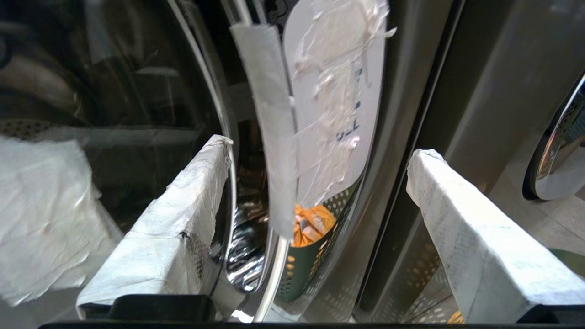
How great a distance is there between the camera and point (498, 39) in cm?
17.4

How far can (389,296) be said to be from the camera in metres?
0.414

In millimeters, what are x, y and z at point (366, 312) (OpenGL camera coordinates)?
(113, -221, -448)

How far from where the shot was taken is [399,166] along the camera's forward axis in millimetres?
250

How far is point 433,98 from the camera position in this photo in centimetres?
20.7

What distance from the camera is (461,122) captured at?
216 millimetres

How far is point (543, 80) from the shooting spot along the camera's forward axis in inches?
8.02

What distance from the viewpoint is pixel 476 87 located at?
196 mm

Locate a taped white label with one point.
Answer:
[338, 92]

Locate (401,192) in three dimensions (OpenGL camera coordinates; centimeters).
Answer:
(10.1, -2.3, -27.4)

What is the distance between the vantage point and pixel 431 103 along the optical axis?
21.1cm
